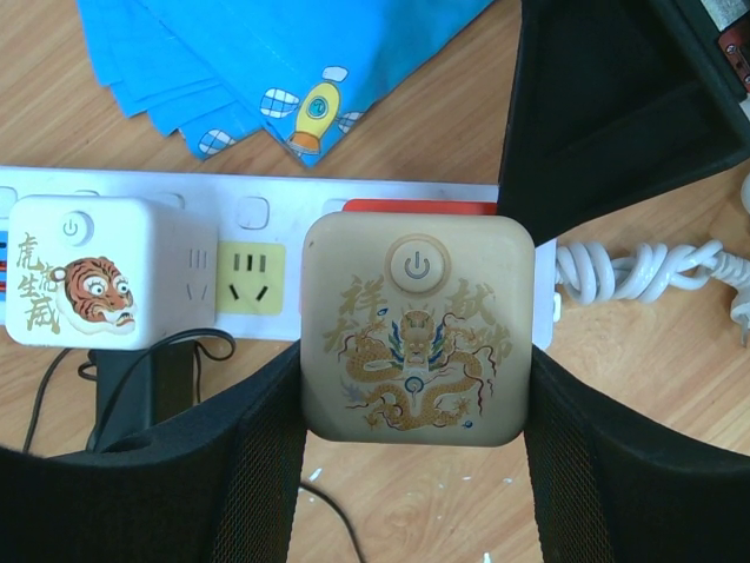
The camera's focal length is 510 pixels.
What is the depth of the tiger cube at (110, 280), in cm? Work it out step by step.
True size ≈ 5.5 cm
Edges: (108, 349), (114, 198)
Apparent size = sqrt((114 - 108)^2 + (349 - 198)^2) = 151 px
Depth = focal length * true size / apparent size = 510 * 5.5 / 151 = 18.6 cm
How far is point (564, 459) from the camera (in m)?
0.105
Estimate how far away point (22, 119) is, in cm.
27.8
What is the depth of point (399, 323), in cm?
11.8
